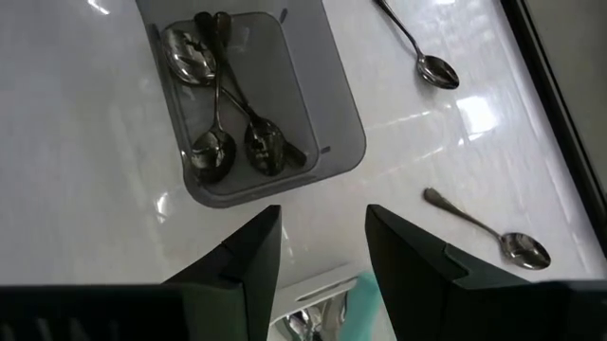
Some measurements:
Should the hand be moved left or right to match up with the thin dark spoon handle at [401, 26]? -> right
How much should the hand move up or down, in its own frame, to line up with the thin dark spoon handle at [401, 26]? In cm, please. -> 8.6 centimetres up
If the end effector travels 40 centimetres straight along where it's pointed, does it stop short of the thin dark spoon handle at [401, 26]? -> no
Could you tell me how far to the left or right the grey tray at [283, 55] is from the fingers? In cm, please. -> 3.1 centimetres left
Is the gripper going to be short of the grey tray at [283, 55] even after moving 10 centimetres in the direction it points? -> yes
